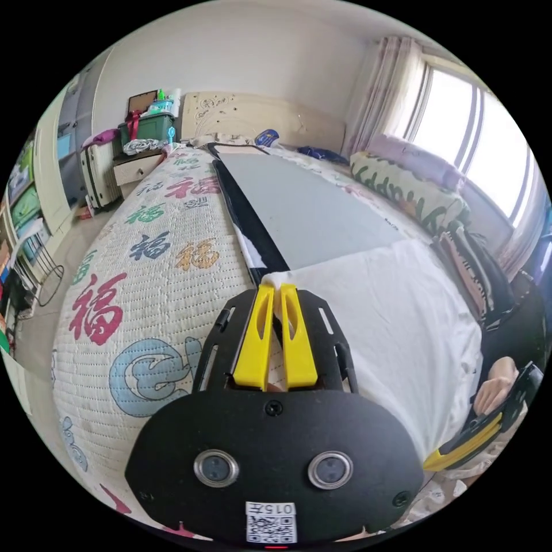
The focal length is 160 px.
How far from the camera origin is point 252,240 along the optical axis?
0.300 metres

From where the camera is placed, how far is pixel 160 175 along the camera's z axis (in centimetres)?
57.0

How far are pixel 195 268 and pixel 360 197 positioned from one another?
851 mm

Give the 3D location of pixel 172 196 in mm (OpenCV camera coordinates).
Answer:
(-349, -280, 421)

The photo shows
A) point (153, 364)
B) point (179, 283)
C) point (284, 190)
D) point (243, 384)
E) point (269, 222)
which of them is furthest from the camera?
point (284, 190)

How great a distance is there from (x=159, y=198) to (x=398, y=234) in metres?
0.868

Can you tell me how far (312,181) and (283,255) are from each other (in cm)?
62.2

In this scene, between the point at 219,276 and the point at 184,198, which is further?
the point at 184,198

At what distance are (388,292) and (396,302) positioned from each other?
2.4cm

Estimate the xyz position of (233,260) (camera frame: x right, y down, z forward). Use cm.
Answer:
(-7.8, -3.8, 27.2)

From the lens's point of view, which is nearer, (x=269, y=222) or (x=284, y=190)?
(x=269, y=222)

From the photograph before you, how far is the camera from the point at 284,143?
68.25 inches

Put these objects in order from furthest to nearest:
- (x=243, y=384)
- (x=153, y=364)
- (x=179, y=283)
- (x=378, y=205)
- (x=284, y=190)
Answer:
(x=378, y=205) → (x=284, y=190) → (x=179, y=283) → (x=153, y=364) → (x=243, y=384)

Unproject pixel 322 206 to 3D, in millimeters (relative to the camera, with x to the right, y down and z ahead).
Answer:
(141, -244, 480)

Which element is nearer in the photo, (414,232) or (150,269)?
(150,269)

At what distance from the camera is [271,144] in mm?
1560

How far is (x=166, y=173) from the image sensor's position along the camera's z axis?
58.7 cm

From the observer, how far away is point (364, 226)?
17.84 inches

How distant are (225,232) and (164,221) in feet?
0.593

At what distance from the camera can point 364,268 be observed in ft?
0.956

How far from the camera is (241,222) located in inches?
13.10

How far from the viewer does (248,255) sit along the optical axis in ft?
0.894

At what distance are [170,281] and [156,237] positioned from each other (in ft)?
0.489
